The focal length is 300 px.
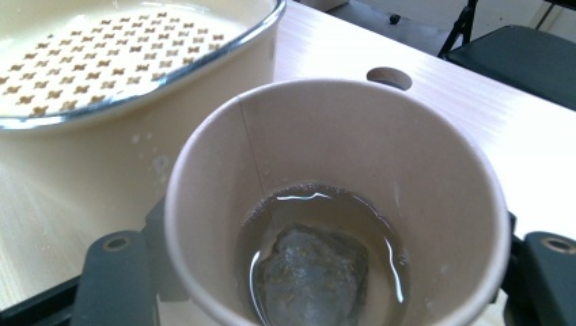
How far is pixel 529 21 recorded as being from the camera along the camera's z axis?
3.546 feet

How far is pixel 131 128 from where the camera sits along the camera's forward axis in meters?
0.094

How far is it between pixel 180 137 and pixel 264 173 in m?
0.041

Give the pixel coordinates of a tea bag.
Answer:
(313, 276)

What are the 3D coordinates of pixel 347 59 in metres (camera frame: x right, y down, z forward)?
(0.072, -0.125, 0.352)

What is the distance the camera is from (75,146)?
0.089 m

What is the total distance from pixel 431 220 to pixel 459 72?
0.313m

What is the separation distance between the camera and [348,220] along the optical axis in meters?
0.149

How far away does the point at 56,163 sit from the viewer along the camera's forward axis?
0.310ft

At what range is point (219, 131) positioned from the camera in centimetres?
9.0

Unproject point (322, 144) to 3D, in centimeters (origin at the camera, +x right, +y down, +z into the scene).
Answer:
(1.5, -0.8, 12.6)

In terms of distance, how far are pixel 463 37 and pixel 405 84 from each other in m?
0.746

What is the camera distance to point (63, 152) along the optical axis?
0.297 ft

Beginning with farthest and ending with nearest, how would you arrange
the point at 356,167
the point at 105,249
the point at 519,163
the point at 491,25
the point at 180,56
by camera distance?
the point at 491,25
the point at 519,163
the point at 180,56
the point at 356,167
the point at 105,249

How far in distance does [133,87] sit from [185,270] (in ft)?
0.340

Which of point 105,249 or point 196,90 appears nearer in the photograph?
point 105,249

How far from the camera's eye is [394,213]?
123 mm

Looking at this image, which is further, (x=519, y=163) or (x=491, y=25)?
(x=491, y=25)
